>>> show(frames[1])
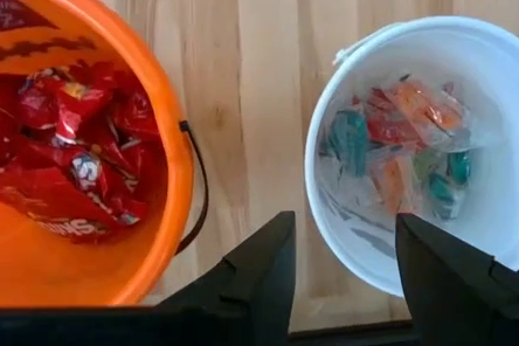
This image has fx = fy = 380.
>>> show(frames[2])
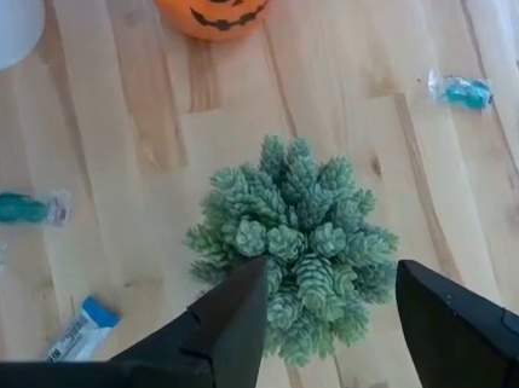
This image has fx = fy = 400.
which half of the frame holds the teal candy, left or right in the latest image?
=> Left.
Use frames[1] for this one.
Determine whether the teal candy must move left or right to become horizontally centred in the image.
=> Left.
